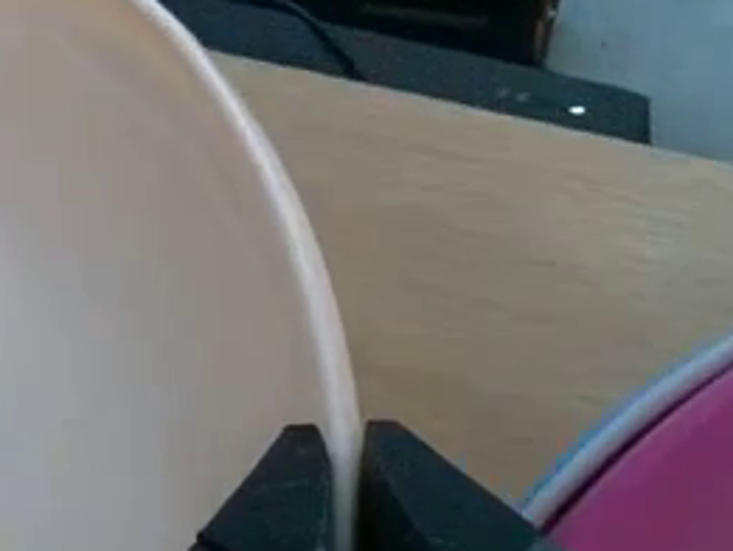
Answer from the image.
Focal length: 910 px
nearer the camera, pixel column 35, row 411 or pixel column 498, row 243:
Pixel column 35, row 411.
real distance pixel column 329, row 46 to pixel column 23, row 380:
65.4 centimetres.
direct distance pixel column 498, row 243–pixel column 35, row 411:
8.1 centimetres.
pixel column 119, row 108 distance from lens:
12.6 centimetres.
